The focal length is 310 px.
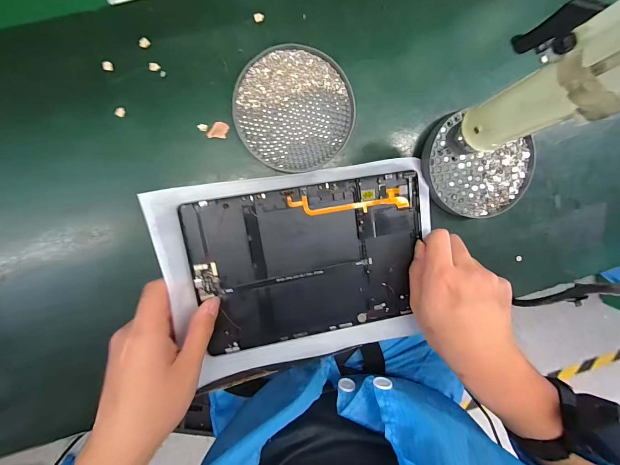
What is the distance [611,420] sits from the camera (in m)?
0.24

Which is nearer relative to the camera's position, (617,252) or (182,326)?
(182,326)

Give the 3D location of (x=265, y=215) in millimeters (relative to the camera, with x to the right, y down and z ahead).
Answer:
(-44, -16, 305)

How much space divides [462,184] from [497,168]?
40 millimetres

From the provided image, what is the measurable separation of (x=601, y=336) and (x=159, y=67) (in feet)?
5.78

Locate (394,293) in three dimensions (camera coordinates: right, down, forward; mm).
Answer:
(93, 67, 341)

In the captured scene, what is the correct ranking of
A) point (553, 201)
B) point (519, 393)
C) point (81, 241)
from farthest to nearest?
1. point (553, 201)
2. point (81, 241)
3. point (519, 393)

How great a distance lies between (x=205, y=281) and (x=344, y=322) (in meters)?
0.15

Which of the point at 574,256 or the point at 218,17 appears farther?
the point at 574,256

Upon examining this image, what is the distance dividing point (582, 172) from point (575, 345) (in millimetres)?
1254

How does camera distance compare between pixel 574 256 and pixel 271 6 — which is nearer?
pixel 271 6

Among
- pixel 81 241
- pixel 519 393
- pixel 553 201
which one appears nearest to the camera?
pixel 519 393

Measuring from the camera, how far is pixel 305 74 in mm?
297

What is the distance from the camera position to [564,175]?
1.190 feet

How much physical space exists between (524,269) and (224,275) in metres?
0.34

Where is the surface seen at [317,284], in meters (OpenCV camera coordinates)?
(0.007, 0.054, 0.325)

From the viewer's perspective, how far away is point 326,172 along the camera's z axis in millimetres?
311

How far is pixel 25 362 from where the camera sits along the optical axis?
13.00 inches

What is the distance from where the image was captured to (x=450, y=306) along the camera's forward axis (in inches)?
11.27

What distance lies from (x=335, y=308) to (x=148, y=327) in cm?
17.7

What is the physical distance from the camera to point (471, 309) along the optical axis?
0.28 metres

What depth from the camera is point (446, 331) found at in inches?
11.49

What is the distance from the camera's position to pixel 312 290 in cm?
32.4
